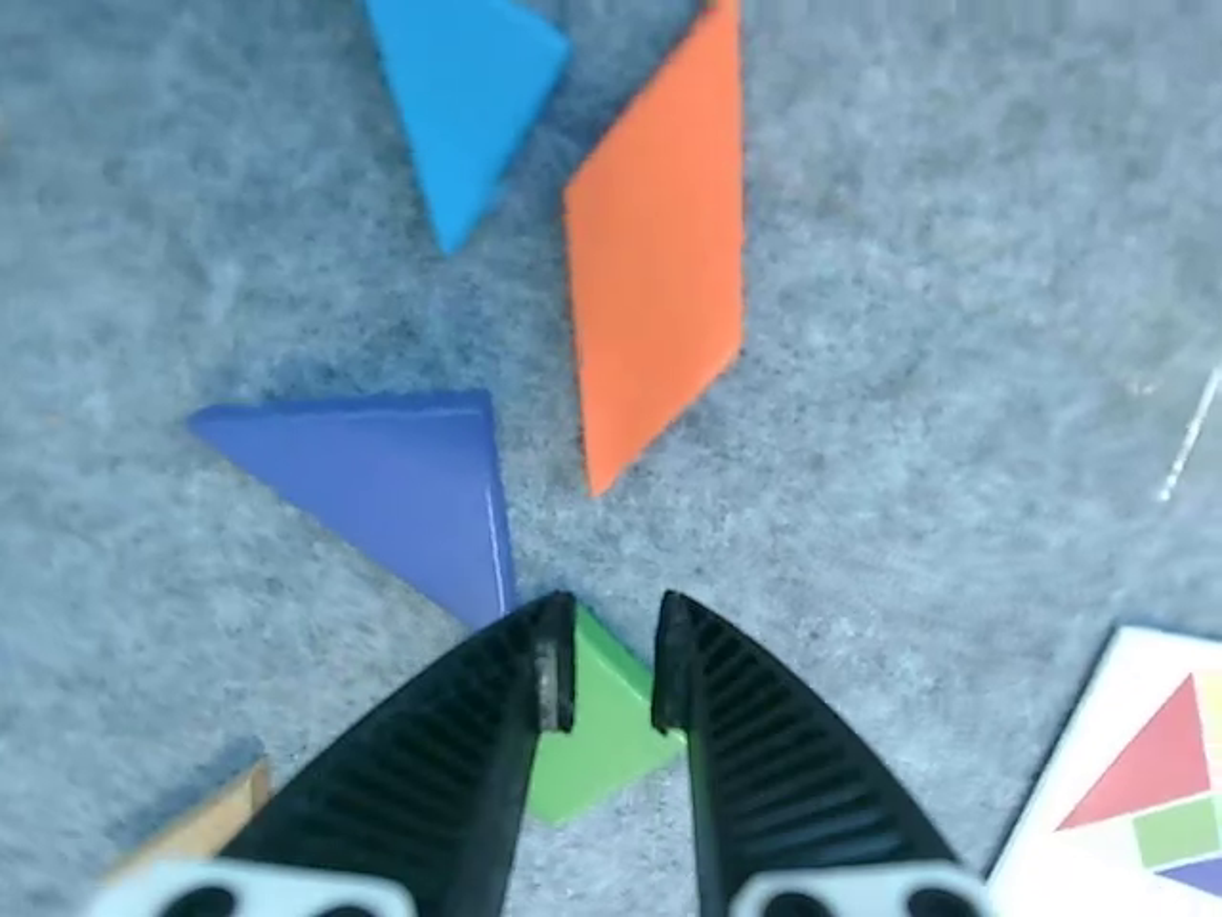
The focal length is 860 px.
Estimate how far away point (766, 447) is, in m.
0.15
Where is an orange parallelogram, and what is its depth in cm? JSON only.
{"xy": [659, 251], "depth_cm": 12.5}
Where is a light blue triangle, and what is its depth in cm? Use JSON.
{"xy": [463, 86], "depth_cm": 11.7}
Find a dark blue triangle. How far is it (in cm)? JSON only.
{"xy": [394, 486], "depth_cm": 13.9}
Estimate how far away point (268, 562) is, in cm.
15.7
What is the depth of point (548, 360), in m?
0.14
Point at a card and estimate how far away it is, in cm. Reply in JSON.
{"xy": [1146, 763], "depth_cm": 16.9}
